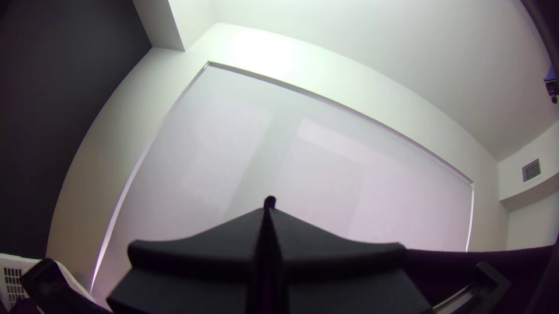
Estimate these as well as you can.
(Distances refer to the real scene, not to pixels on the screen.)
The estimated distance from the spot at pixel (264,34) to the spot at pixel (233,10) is 0.29 metres.
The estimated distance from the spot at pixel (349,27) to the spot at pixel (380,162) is 0.77 metres.
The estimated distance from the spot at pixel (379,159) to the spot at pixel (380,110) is 0.29 metres.
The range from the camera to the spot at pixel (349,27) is 0.87 metres.
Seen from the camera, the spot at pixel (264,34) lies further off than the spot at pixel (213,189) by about 0.37 metres.
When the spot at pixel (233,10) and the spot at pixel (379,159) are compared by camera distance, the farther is the spot at pixel (233,10).
